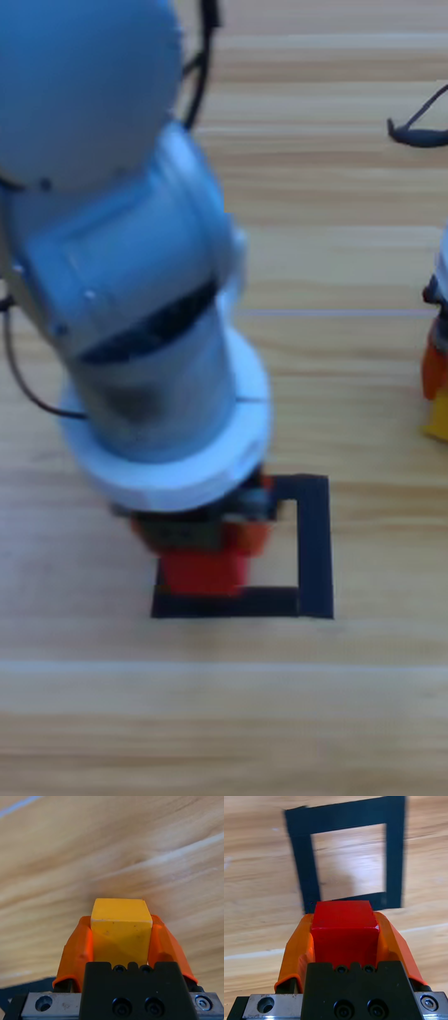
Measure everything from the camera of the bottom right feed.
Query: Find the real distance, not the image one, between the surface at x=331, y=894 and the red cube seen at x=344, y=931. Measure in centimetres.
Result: Around 7.6 cm, point to point.
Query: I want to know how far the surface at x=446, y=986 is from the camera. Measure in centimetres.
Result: 24.8 cm.
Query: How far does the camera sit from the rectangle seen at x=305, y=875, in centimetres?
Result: Approximately 16.9 cm.
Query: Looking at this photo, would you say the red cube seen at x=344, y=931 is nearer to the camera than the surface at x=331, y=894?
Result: Yes.
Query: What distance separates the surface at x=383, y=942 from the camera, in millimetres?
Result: It's 102 mm away.
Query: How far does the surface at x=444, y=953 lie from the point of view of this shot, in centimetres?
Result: The camera is 22.4 cm from the surface at x=444, y=953.
